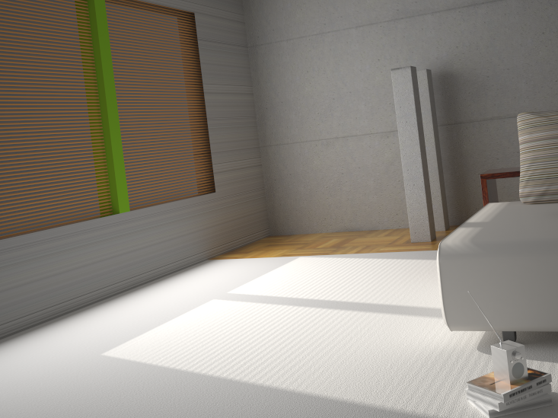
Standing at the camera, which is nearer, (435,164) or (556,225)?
(556,225)

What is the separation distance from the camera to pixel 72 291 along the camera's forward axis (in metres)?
5.41

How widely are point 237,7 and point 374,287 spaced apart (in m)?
4.41

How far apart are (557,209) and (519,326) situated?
1083mm

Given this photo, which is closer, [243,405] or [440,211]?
[243,405]

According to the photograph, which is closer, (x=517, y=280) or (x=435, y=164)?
(x=517, y=280)

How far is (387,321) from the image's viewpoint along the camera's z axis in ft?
13.0

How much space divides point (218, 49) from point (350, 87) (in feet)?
5.11

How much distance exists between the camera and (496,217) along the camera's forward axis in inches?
154

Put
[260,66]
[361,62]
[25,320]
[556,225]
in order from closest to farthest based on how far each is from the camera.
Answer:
1. [556,225]
2. [25,320]
3. [361,62]
4. [260,66]

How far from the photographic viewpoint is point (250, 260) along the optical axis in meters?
6.68

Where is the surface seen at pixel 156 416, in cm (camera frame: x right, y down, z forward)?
(-52, 88, 303)

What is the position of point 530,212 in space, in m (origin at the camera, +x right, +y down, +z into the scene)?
(1.49, 0.03, 3.91)

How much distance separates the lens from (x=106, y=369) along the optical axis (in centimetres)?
380

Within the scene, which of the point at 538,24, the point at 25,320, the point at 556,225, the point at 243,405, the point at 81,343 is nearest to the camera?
the point at 243,405

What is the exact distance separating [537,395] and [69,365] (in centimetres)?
258

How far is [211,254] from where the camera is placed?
7.13 meters

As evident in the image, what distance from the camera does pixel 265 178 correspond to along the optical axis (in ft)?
26.9

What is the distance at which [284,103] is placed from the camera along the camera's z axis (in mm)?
7948

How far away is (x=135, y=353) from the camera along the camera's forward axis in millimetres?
4027

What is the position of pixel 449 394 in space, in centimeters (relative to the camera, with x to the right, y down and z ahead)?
(70, 75, 280)

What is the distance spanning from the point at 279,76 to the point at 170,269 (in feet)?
9.02

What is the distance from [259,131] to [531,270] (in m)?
5.39
